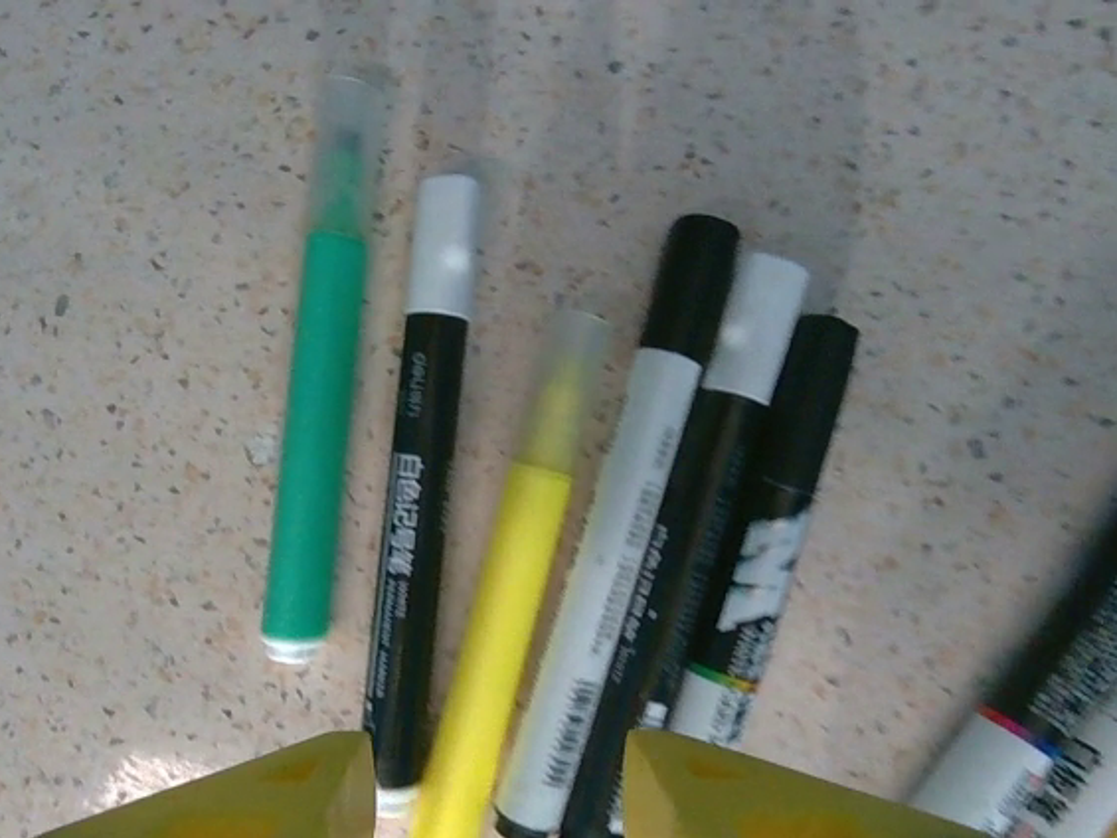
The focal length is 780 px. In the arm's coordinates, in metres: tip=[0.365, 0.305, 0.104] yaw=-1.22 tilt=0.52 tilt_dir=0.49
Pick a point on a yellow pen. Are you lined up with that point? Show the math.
Yellow pen: pixel (495, 633)
Spot straight below the gripper: (525, 656)
Error right in the image ~ -0.006 m
Error up in the image ~ 0.004 m
Image right, in the arm's axes = (cos(yaw), sin(yaw)) = (cos(-1.22), sin(-1.22)) = (0.344, -0.939)
Image up, in the arm's axes = (-sin(yaw), cos(yaw)) = (0.939, 0.344)
Move = error right * image right + error up * image up = -0.006 * (0.344, -0.939) + 0.004 * (0.939, 0.344) = (0.002, 0.007) m
Target = tip + move = (0.365, 0.305) + (0.002, 0.007) = (0.367, 0.312) m
Length of the move = sqrt(0.002**2 + 0.007**2) = 0.007 m
Lined up (within 0.02 m)? 0.007 < 0.02, so yes
